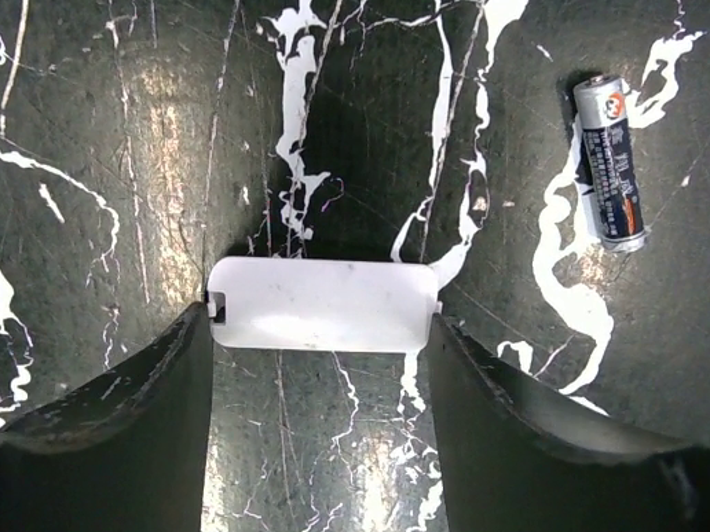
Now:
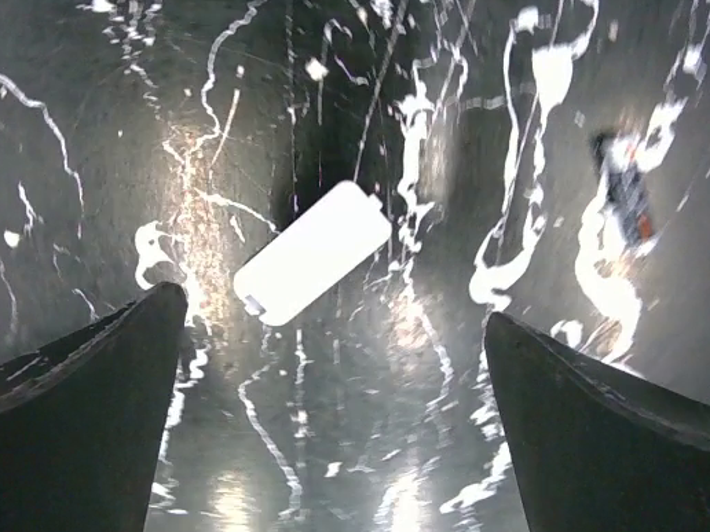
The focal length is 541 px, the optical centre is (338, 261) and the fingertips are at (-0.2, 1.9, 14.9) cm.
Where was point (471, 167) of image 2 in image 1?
[383, 117]
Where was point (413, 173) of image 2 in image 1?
[298, 126]
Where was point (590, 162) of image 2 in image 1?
[558, 117]
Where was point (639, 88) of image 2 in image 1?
[634, 5]
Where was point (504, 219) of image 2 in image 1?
[431, 198]
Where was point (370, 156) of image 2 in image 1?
[234, 98]
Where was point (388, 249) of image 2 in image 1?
[267, 235]
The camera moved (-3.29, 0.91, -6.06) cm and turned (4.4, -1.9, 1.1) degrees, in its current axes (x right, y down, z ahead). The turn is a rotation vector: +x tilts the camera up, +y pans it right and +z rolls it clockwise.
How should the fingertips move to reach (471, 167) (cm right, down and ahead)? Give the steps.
Match in image 1: (383, 117)
Lens distortion: small
With the camera's turn undone = (383, 117) rotated by (-4.4, 1.9, -1.1) degrees = (398, 159)
Shift in x = 398 - 471 = -73 px
Pixels from centre = 398 - 338 = 60 px
Depth = (focal length × move right - pixels from centre × move ahead) / shift = (541 × (-3.29) - 60 × (-6.06)) / (-73) = (-1779.89 - (-363.6)) / (-73) = -1416.29 / (-73) = 19.4 cm
Right of the camera = (x - centre x) × depth / focal length = (471 - 338) × 19.4 / 541 = 4.8 cm
Down from the camera = (y - centre y) × depth / focal length = (167 - 261) × 19.4 / 541 = -3.4 cm
Offset = (right, down, depth) - fingertips = (4.8, -3.4, 19.4) - (-0.2, 1.9, 14.9) = (5.0, -5.3, 4.5) cm
Between the fingers? no
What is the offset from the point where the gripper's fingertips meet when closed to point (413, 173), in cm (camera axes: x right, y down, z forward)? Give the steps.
Match in image 1: (298, 126)
Lens distortion: small
With the camera's turn undone = (298, 126) rotated by (-4.4, 1.9, -1.1) degrees = (314, 170)
Shift in x = 314 - 413 = -99 px
Pixels from centre = 314 - 338 = -24 px
Depth = (focal length × move right - pixels from centre × move ahead) / shift = (541 × (-3.29) - (-24) × (-6.06)) / (-99) = (-1779.89 - 145.44) / (-99) = -1925.33 / (-99) = 19.4 cm
Right of the camera = (x - centre x) × depth / focal length = (413 - 338) × 19.4 / 541 = 2.7 cm
Down from the camera = (y - centre y) × depth / focal length = (173 - 261) × 19.4 / 541 = -3.2 cm
Offset = (right, down, depth) - fingertips = (2.7, -3.2, 19.4) - (-0.2, 1.9, 14.9) = (2.9, -5.1, 4.5) cm
Between the fingers? no
